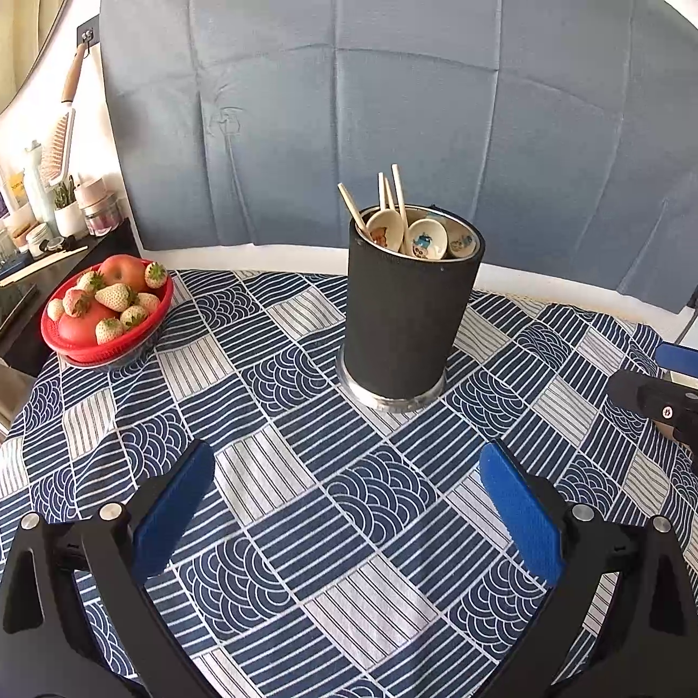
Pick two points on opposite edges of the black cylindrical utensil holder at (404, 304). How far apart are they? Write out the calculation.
Real span ≈ 19.3 cm
Opposite edges: (401, 411), (420, 206)
Span in the image = √((420 − 401)² + (411 − 206)²) = 206 px
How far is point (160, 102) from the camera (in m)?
0.332
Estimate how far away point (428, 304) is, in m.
0.229
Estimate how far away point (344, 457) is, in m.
0.280
